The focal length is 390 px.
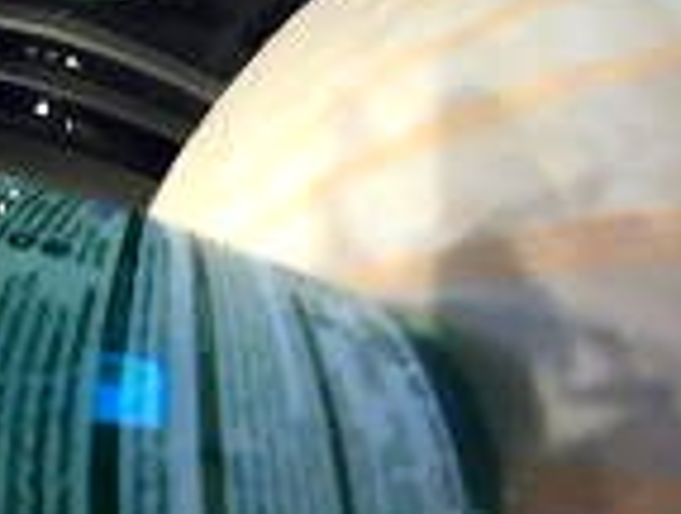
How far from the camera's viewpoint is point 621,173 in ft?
0.311

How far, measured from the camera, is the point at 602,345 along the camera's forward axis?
3.30 inches

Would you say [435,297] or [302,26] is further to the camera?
[302,26]

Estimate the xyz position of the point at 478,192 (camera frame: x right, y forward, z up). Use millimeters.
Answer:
(48, 133, 24)

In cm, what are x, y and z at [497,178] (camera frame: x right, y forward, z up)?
(5.3, 12.8, 2.9)

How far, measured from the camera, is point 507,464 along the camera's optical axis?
90 mm

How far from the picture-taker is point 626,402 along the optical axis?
2.90 inches

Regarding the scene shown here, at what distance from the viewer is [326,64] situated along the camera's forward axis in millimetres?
288

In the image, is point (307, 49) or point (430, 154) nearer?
point (430, 154)

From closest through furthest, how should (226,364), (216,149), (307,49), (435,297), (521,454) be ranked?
(226,364) → (521,454) → (435,297) → (307,49) → (216,149)

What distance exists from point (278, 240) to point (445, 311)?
138 millimetres

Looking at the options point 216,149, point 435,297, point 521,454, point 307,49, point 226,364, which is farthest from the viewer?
point 216,149

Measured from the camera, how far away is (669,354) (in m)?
0.070

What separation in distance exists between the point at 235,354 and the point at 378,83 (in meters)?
0.195

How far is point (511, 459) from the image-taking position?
0.090m

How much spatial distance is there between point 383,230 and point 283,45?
1.224 ft

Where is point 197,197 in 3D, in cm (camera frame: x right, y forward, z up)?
(-17.3, 46.2, 7.9)

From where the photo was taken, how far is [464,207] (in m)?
0.136

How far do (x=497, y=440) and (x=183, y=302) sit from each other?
89 mm

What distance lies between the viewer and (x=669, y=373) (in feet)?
0.224

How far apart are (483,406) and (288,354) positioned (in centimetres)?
6.6

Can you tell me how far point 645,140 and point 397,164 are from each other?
0.339 ft

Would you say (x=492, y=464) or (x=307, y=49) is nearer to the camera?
(x=492, y=464)
